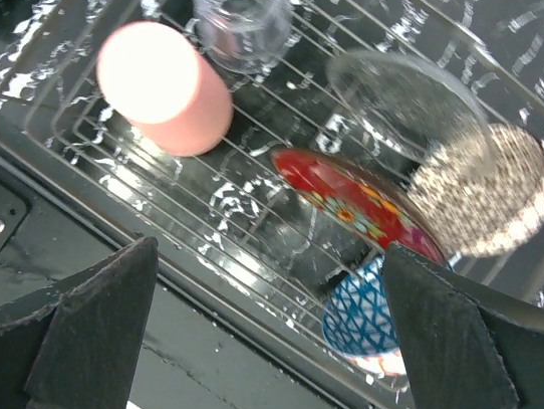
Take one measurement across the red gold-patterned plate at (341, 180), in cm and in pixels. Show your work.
Physical size ~ 13.4 cm
Opposite edges: (282, 150), (445, 253)
Apparent size = sqrt((445 - 282)**2 + (253 - 150)**2) = 193 px
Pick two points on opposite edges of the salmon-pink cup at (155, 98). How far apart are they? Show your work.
Physical size ~ 5.9 cm
Opposite edges: (133, 124), (197, 52)
Apparent size = sqrt((197 - 133)**2 + (124 - 52)**2) = 96 px
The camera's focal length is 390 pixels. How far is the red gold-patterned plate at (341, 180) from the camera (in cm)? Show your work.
Distance = focal length * physical size / apparent size = 390 * 13.4 / 193 = 27.1 cm
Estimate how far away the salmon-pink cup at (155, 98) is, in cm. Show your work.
Distance = focal length * physical size / apparent size = 390 * 5.9 / 96 = 24.0 cm
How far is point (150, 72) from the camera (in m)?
0.235
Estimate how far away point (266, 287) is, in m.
0.403
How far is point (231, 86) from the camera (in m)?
0.388
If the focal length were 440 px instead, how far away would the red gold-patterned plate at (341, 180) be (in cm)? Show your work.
Distance = focal length * physical size / apparent size = 440 * 13.4 / 193 = 30.5 cm
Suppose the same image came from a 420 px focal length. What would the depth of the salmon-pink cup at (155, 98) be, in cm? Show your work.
Distance = focal length * physical size / apparent size = 420 * 5.9 / 96 = 25.8 cm
